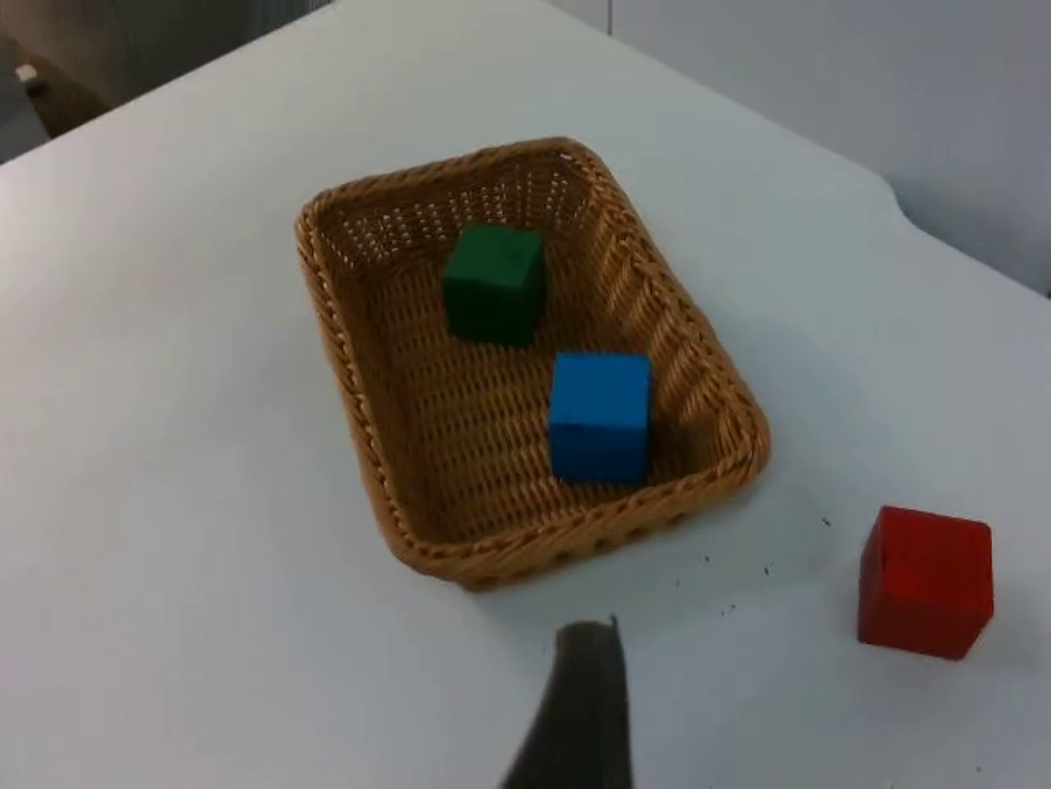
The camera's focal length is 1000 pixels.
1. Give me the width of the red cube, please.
about 6.1 centimetres
